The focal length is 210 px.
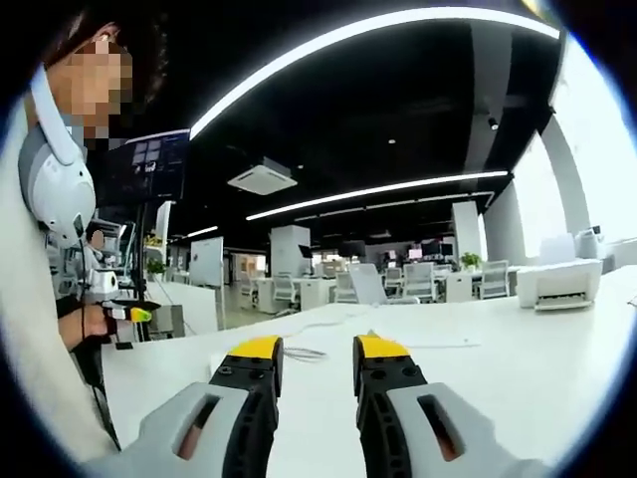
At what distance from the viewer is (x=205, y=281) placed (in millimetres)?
2416

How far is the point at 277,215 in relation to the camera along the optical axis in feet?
16.64

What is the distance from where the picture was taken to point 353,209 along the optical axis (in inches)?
198.23

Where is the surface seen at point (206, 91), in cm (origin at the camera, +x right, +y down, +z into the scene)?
(-122.8, -166.5, 162.4)

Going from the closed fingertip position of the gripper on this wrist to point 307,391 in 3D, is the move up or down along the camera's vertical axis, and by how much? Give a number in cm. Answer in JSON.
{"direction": "down", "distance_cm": 19.2}

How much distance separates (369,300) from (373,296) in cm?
8.1

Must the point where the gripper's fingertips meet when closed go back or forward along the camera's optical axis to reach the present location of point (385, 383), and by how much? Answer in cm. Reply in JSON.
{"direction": "back", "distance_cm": 6.5}

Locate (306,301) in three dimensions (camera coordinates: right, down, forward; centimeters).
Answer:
(-21.6, 109.7, 377.2)

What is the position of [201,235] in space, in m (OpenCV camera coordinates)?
(-2.977, -0.163, 4.798)

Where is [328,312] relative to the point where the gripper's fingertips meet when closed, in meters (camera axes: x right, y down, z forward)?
(0.043, 0.284, 0.846)

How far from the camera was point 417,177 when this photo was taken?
3.83 metres

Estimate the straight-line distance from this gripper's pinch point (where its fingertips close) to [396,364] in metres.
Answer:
0.06

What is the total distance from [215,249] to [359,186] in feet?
10.42

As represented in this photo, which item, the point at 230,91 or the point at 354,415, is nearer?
the point at 354,415

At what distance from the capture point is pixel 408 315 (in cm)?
77.3

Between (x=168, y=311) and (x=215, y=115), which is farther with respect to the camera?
(x=215, y=115)

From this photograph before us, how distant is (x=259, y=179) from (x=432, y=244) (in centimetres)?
441.8

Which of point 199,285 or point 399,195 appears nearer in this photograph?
point 199,285

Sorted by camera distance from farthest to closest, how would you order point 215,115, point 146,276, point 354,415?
point 146,276, point 215,115, point 354,415

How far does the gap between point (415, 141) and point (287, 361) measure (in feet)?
10.88

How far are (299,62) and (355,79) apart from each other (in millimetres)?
620

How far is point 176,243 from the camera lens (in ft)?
14.56

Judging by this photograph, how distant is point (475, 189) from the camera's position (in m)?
4.02

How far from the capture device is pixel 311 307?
370.6 centimetres

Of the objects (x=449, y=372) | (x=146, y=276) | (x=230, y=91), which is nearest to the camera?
(x=449, y=372)

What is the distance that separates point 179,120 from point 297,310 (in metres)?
3.86

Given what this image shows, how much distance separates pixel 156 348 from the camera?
14.11 inches
